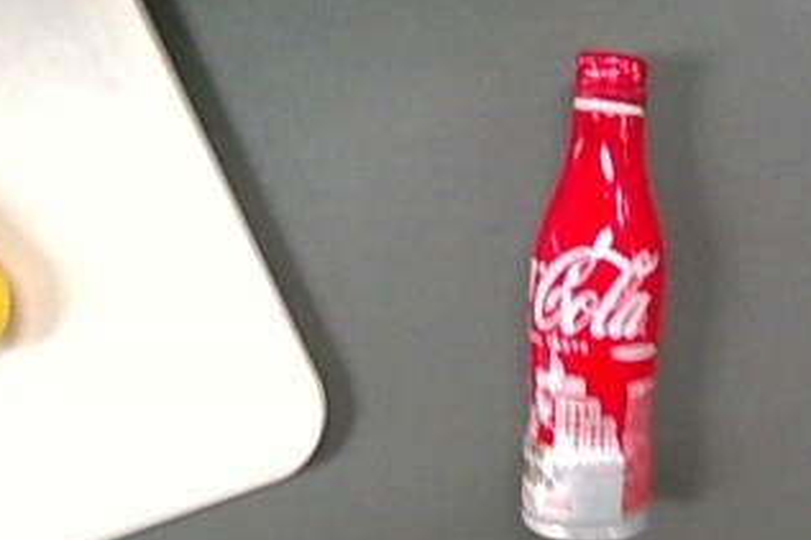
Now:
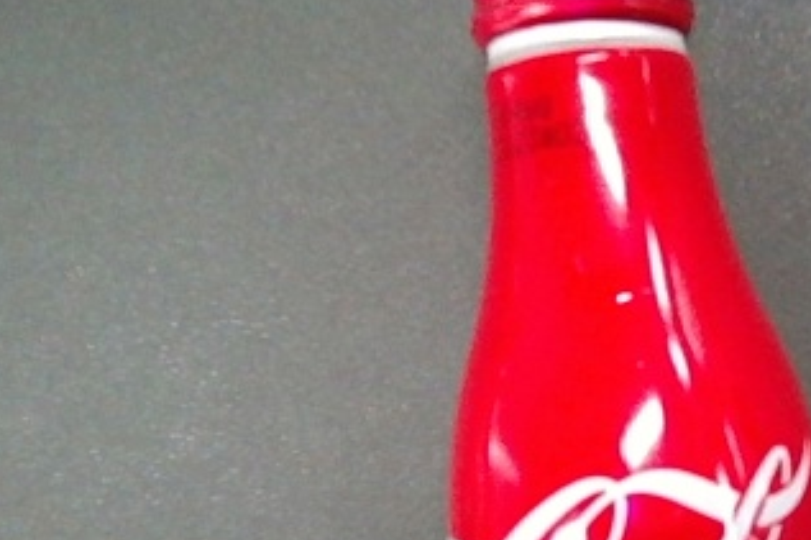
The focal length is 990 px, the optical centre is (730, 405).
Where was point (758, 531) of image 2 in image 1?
[635, 276]
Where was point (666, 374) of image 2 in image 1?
[614, 222]
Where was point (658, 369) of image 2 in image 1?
[612, 220]
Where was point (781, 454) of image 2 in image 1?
[647, 253]
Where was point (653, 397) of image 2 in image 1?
[608, 228]
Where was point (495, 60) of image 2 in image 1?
[576, 105]
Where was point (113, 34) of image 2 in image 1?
[421, 41]
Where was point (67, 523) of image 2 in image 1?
[364, 234]
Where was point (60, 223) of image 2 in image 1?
[384, 112]
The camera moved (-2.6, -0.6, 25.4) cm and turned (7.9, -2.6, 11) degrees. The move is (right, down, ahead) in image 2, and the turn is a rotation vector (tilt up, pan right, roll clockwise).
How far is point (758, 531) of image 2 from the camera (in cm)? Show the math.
Match in image 1: (635, 276)
Lens distortion: small
Corrected for the turn = (635, 276) rotated by (-7.9, 2.6, -11) degrees = (671, 429)
Shift in y = 429 - 531 = -102 px
Pixels from centre = 429 - 405 = 24 px
Depth = (focal length * move down - pixels from centre * move ahead) / shift = (990 * (-0.6) - 24 * 25.4) / (-102) = (-594 - 609.6) / (-102) = -1203.6 / (-102) = 11.8 cm
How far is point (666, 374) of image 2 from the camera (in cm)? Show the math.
Match in image 1: (614, 222)
Lens distortion: small
Corrected for the turn = (614, 222) rotated by (-7.9, 2.6, -11) degrees = (641, 381)
Shift in x = 641 - 666 = -25 px
Pixels from centre = 641 - 730 = -89 px
Depth = (focal length * move right - pixels from centre * move ahead) / shift = (990 * (-2.6) - (-89) * 25.4) / (-25) = (-2574 - (-2260.6)) / (-25) = -313.4 / (-25) = 12.5 cm
